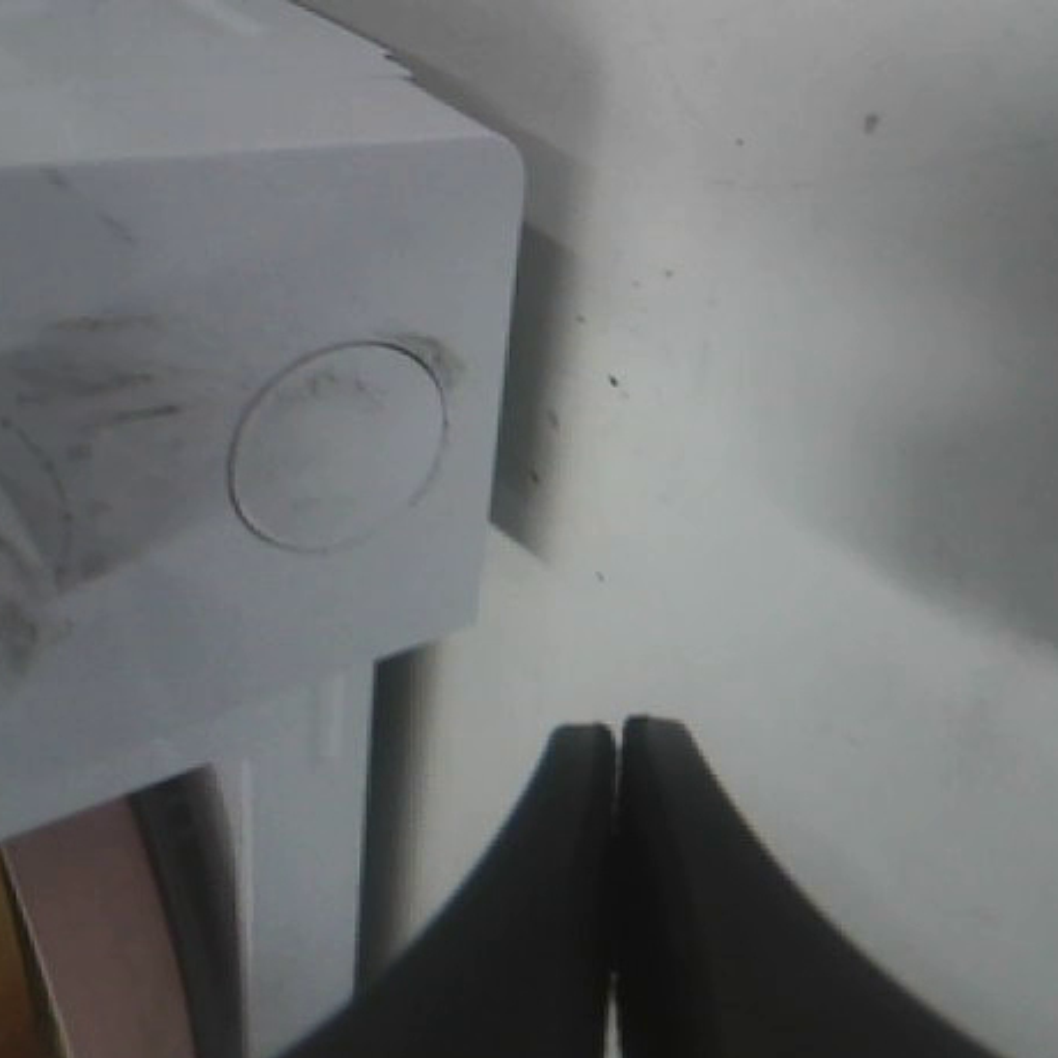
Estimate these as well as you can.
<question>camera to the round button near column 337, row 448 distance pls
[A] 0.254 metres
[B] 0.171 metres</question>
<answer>B</answer>
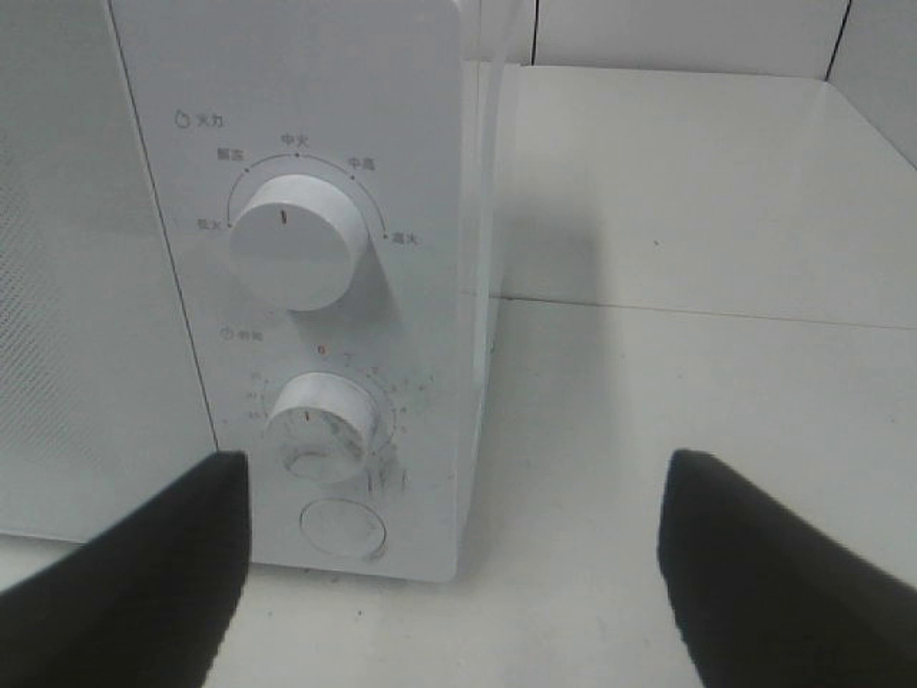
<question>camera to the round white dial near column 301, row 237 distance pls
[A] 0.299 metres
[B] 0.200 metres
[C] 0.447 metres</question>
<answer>B</answer>
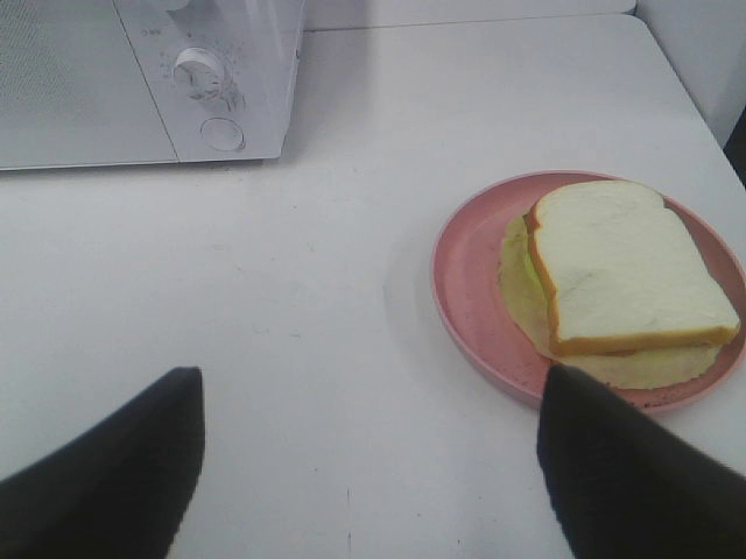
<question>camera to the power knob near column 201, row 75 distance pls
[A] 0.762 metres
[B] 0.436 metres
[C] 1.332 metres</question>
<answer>B</answer>
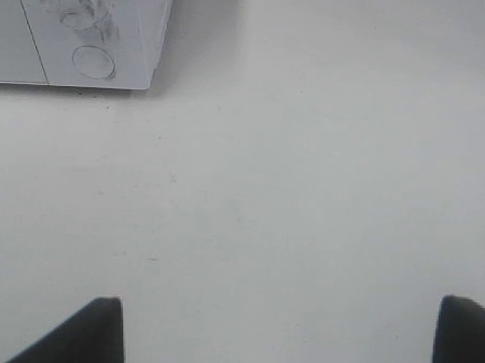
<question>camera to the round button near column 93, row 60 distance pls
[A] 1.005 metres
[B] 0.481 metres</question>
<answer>B</answer>
